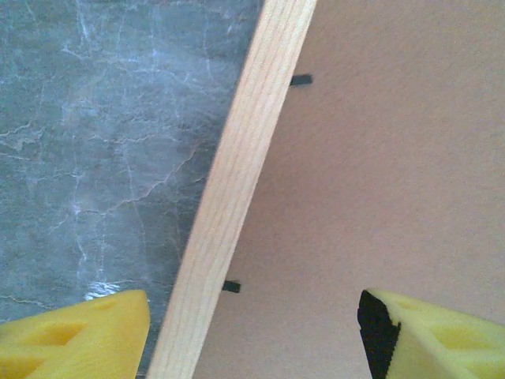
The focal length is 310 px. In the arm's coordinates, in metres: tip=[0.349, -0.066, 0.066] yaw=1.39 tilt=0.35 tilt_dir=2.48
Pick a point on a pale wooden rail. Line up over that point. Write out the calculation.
Pale wooden rail: pixel (285, 19)
Going straight down, the gripper lands at: (234, 250)
Error right in the image ≈ 0.019 m
Error up in the image ≈ 0.093 m
Image right, in the arm's axes = (cos(yaw), sin(yaw)) = (cos(1.39), sin(1.39)) = (0.180, 0.984)
Image up, in the arm's axes = (-sin(yaw), cos(yaw)) = (-0.984, 0.180)
Move = error right * image right + error up * image up = 0.019 * (0.180, 0.984) + 0.093 * (-0.984, 0.180) = (-0.088, 0.035) m
Goal = tip + move = (0.349, -0.066) + (-0.088, 0.035) = (0.261, -0.031) m
Length of the move = sqrt((-0.088)^2 + 0.035^2) = 0.095 m
Lined up before the move (within 0.02 m)? 0.095 >= 0.02, so no
